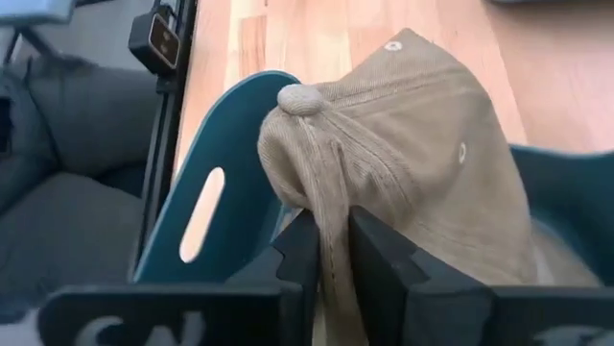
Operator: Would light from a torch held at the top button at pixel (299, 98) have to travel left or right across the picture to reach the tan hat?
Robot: right
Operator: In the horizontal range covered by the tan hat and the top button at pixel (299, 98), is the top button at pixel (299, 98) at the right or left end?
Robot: left
